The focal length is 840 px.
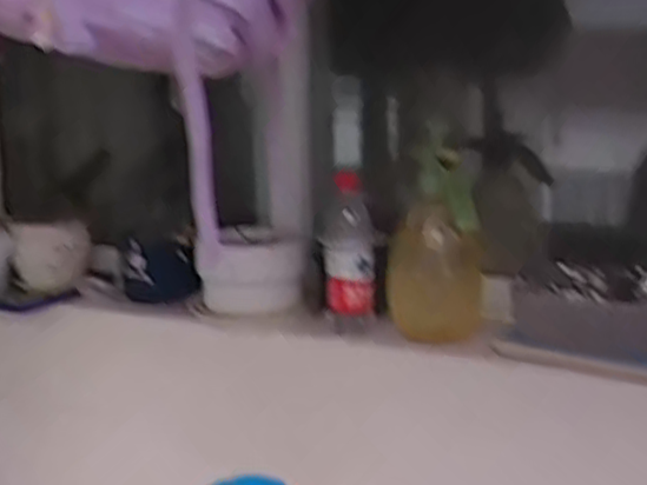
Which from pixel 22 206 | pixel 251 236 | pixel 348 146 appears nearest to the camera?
pixel 251 236

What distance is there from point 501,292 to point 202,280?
0.441m

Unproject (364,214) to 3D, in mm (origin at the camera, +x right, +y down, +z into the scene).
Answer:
(57, -38, 1150)

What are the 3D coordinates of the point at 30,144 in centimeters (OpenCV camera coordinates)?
(-61.0, -20.5, 175.9)

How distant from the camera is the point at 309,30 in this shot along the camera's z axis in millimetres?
1348

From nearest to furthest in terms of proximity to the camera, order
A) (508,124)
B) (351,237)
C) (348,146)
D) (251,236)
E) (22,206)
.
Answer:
1. (351,237)
2. (251,236)
3. (22,206)
4. (508,124)
5. (348,146)

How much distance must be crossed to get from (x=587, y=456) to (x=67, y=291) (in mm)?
866

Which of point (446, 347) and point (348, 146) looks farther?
point (348, 146)

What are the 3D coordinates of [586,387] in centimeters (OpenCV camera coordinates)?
(34.2, 19.0, 107.7)

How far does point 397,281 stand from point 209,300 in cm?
29.4

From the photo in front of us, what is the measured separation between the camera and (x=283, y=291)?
47.79 inches

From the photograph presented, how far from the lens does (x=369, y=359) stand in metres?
1.220

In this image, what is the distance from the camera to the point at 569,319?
1080 millimetres

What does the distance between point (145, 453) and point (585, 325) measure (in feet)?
1.942

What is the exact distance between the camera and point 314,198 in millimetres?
1362

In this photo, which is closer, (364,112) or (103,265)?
(103,265)

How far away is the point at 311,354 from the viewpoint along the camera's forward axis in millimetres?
1242

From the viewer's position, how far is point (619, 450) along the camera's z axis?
3.743 ft

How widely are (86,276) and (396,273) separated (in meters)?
0.622

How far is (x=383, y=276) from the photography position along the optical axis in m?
1.163

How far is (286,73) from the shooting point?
4.195ft

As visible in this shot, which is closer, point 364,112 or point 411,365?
point 411,365

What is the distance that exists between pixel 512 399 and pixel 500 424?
5.7 cm
